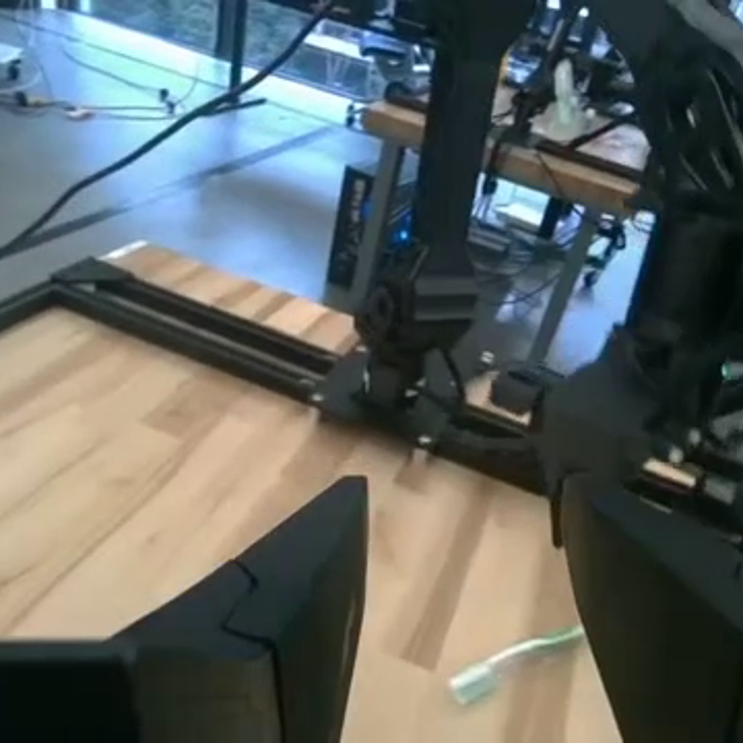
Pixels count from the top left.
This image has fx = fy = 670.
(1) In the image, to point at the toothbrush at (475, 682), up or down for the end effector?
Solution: Down.
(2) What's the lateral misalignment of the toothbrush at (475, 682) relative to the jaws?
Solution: Right: 0.030 m.
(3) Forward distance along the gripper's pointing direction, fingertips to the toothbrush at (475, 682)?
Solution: 0.244 m.
